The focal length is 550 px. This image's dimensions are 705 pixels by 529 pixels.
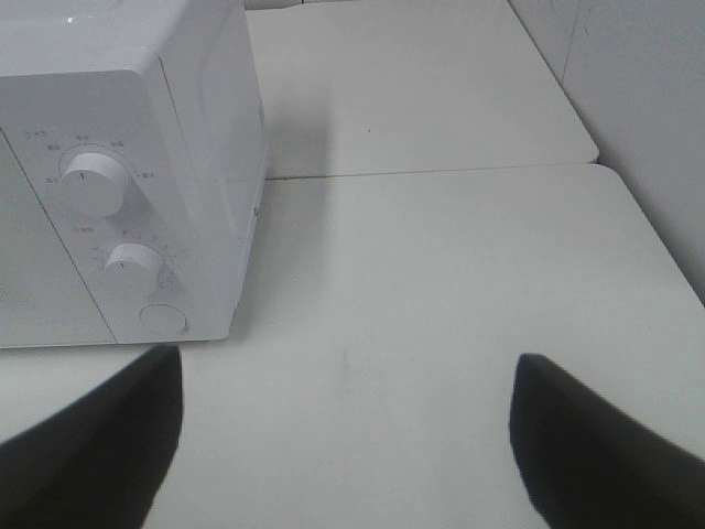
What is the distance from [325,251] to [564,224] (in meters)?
0.242

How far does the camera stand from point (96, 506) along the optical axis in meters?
0.088

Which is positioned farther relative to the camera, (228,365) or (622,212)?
(622,212)

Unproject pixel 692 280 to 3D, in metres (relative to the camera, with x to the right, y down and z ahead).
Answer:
(0.317, 0.034, 0.520)

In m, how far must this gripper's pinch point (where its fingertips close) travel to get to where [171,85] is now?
0.280

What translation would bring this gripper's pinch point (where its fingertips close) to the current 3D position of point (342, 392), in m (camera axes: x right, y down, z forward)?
(-0.009, 0.085, 0.310)

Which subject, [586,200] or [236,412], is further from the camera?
[586,200]

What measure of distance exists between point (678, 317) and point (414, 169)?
30.7 cm

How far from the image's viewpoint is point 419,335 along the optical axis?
0.466 m

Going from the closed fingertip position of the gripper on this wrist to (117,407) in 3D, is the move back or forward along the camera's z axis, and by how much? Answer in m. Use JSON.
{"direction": "back", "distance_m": 0.027}

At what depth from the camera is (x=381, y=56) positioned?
0.868m

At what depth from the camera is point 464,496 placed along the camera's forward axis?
0.367 metres

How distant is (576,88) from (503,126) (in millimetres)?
124

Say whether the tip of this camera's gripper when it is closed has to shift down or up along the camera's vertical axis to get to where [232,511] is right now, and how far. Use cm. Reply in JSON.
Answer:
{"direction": "down", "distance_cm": 14.7}

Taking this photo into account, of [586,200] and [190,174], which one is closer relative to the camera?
[190,174]

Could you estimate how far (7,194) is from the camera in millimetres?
356

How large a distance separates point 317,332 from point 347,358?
39 mm

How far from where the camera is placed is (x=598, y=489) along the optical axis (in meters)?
0.093

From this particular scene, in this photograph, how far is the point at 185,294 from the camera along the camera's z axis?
420 mm

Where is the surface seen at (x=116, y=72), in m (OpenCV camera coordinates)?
(-0.129, -0.093, 0.302)

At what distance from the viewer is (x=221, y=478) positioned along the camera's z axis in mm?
386

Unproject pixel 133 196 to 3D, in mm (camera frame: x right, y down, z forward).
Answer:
(-141, -30, 357)

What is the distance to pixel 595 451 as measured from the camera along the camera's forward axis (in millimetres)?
94

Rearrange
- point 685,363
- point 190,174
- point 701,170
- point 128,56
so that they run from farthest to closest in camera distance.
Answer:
point 701,170 → point 685,363 → point 190,174 → point 128,56

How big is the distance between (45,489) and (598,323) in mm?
464

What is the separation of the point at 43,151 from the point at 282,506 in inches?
10.68

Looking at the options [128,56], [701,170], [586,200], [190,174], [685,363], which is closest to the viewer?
[128,56]
